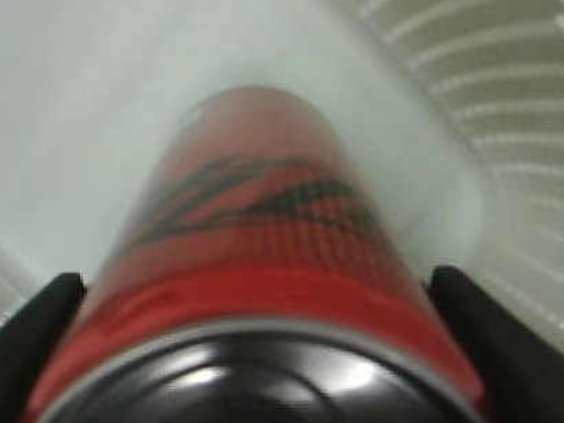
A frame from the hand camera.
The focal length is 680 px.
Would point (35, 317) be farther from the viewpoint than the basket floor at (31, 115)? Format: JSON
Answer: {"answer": false}
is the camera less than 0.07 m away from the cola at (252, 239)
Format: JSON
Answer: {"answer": false}
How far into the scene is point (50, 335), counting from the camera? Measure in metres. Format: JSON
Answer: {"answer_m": 0.095}
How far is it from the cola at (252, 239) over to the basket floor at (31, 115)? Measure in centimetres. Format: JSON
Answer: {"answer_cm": 14.0}
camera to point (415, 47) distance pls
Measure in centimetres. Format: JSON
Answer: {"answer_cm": 19.7}
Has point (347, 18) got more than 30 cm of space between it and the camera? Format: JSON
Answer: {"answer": false}
